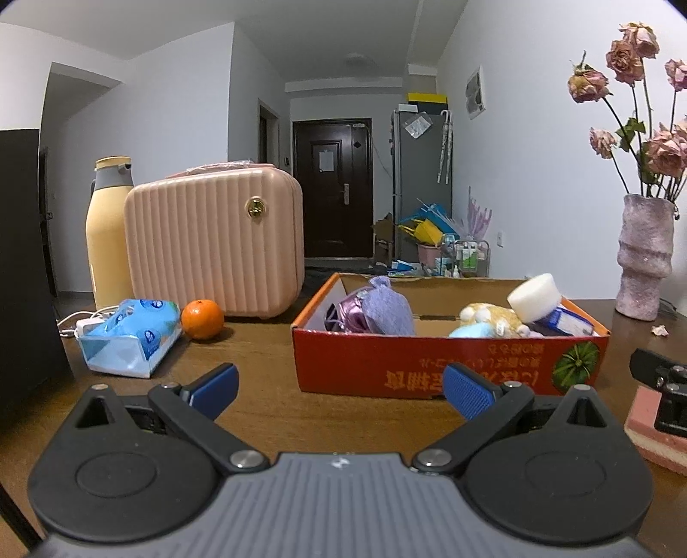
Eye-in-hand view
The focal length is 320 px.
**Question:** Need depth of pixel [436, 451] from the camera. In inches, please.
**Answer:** Estimated at 2.5 in.

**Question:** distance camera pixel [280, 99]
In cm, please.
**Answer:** 383.7 cm from the camera.

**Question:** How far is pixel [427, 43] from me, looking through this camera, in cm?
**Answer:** 247.1 cm.

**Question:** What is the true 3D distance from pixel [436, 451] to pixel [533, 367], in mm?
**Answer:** approx 261 mm

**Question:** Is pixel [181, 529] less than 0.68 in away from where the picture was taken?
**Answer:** No

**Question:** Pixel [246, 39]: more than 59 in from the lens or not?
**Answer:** Yes

